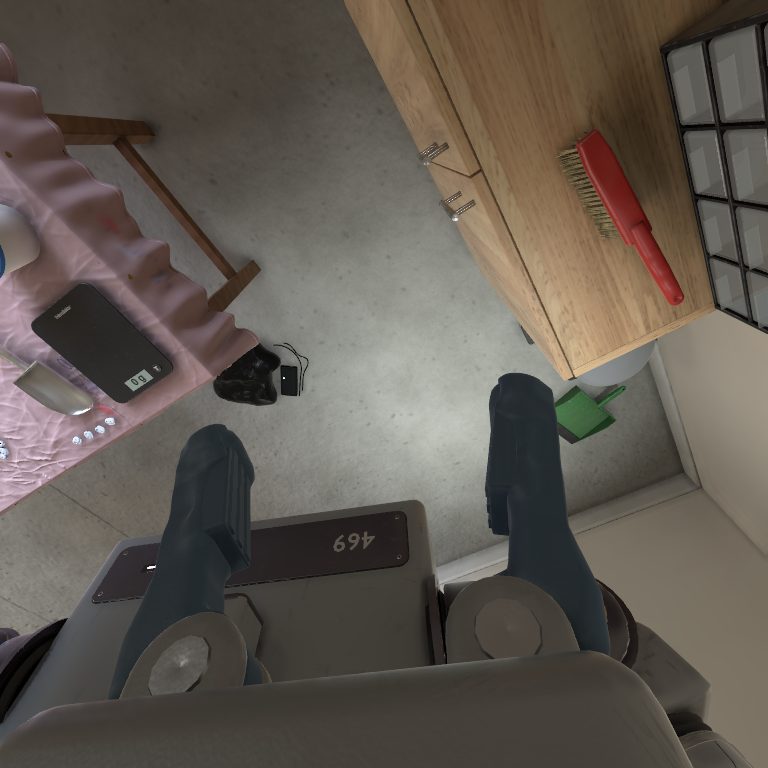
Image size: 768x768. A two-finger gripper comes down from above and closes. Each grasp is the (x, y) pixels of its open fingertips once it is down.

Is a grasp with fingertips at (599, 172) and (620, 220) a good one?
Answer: No

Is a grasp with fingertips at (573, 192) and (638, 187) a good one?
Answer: Yes

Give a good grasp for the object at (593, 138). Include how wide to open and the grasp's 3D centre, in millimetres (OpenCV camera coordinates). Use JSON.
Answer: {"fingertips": [[607, 238], [646, 210]], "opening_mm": 57, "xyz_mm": [341, -224, 567]}

